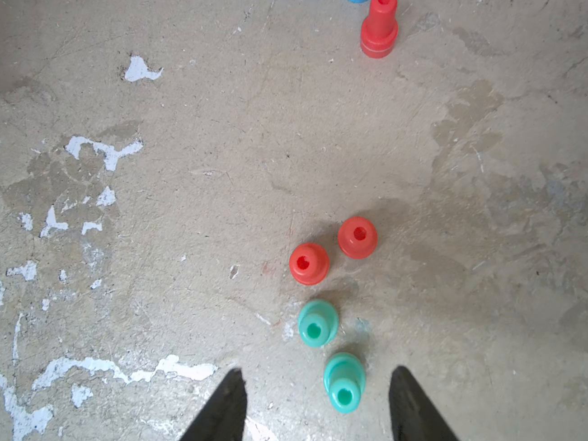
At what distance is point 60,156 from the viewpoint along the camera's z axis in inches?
9.80

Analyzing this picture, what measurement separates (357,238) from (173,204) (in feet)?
0.45

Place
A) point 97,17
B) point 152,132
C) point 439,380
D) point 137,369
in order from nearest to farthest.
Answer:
point 439,380, point 137,369, point 152,132, point 97,17

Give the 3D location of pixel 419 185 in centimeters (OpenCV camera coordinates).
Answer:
(8.9, -2.3, 20.8)

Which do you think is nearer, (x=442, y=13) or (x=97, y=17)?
(x=442, y=13)

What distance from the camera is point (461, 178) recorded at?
205mm

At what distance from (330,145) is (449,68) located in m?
0.10

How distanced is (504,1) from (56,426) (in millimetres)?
429

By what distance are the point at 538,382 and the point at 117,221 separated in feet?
0.99

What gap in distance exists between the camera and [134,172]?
239 millimetres

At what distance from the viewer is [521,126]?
20.4 cm

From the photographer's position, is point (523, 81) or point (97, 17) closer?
point (523, 81)

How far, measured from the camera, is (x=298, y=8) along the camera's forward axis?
0.786 feet

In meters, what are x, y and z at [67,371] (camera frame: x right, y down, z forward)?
(-0.155, 0.097, 0.225)

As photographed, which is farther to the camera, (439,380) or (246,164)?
(246,164)

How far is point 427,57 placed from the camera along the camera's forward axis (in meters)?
0.22

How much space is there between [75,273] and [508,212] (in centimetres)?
30.9

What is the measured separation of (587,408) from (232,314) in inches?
9.05

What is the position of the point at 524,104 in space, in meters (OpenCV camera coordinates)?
(0.166, -0.078, 0.205)

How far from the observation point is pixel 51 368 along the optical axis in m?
0.23

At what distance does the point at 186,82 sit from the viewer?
0.24m

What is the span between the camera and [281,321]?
0.686 ft

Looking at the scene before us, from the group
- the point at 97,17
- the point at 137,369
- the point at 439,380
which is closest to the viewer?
the point at 439,380
